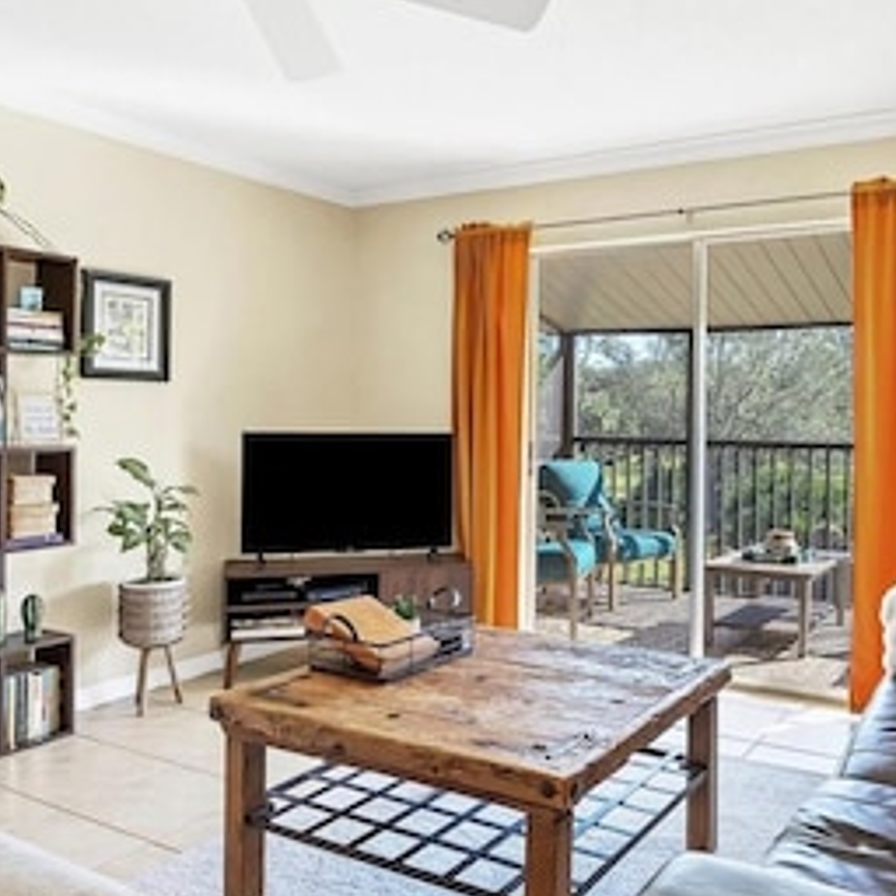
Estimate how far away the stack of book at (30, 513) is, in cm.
340.4
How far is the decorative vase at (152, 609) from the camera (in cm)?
369.5
